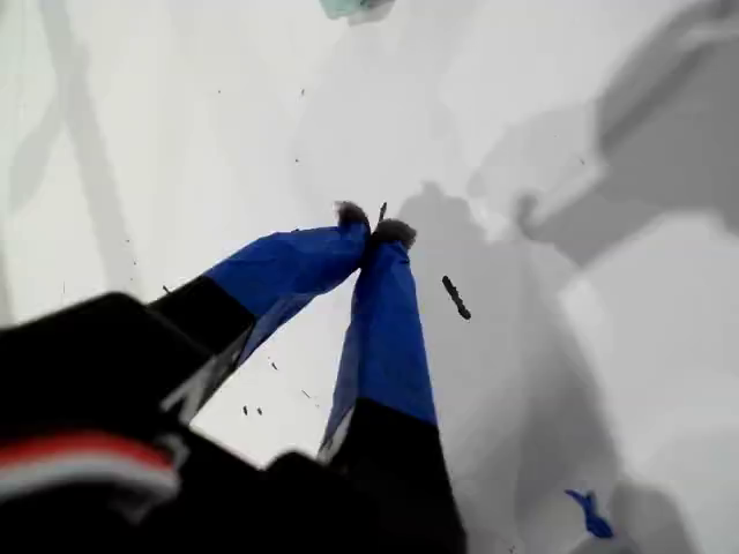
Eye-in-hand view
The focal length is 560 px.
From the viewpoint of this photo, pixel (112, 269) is 32.6 cm away.
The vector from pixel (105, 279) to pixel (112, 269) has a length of 1.1 cm.
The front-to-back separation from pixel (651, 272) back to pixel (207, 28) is 10.5 cm.
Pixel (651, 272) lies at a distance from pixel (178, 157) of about 21.9 cm.
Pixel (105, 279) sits 33.2 cm from the camera.
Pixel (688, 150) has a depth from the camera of 14.7 cm.
